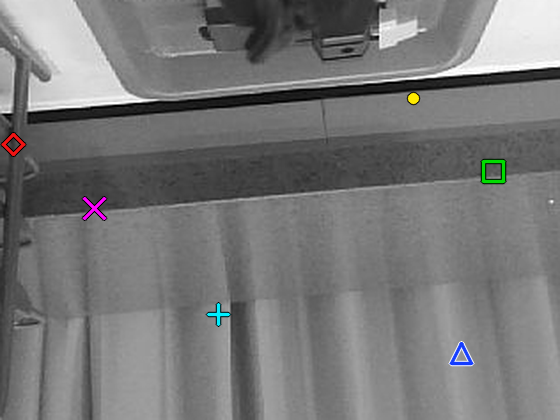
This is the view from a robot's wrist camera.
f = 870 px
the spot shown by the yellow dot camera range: 765 mm
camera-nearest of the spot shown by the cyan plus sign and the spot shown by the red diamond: The spot shown by the red diamond
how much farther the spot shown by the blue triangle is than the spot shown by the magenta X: 538 mm
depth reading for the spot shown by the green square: 737 mm
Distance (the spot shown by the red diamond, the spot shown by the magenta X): 150 mm
